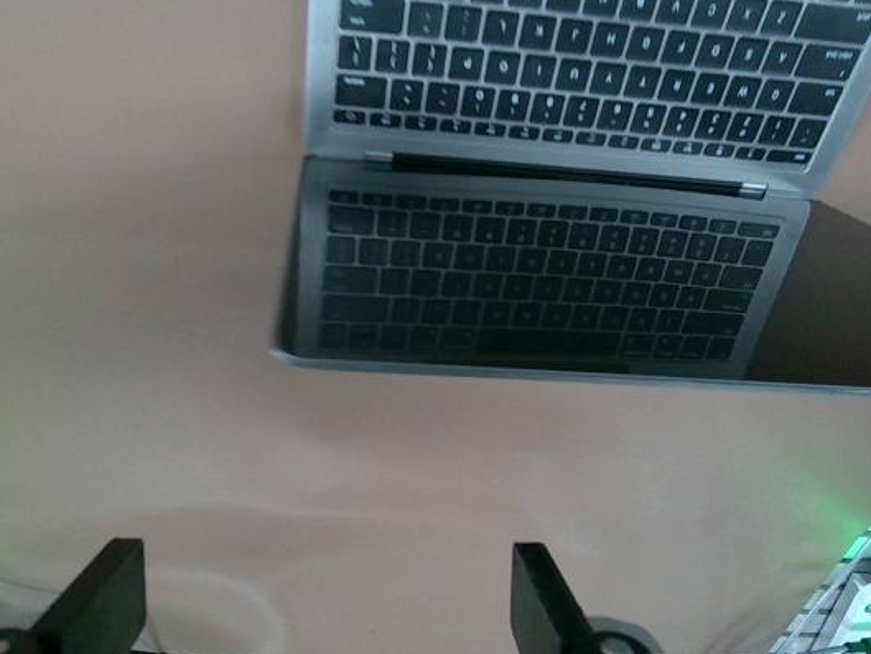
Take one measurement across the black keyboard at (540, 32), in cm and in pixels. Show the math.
Real size ≈ 27.4 cm
Endpoints: (339, 15), (859, 60)
Size in pixels = √((859 − 339)² + (60 − 15)²) = 522 px
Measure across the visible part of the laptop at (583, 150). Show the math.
Real size ≈ 30.0 cm
Endpoints: (310, 150), (838, 150)
Size in pixels = 838 − 310 = 528 px
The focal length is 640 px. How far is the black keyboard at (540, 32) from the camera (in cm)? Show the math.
Depth = focal length × real size / size in pixels = 640 × 27.4 / 522 = 33.6 cm
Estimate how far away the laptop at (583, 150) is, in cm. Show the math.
Depth = focal length × real size / size in pixels = 640 × 30.0 / 528 = 36.4 cm
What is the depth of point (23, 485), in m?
0.469
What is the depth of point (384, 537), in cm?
52.0
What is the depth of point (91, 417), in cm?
43.8
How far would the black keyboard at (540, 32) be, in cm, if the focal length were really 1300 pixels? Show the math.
Depth = focal length × real size / size in pixels = 1300 × 27.4 / 522 = 68.2 cm
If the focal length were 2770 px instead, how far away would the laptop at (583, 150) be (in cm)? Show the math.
Depth = focal length × real size / size in pixels = 2770 × 30.0 / 528 = 157.4 cm
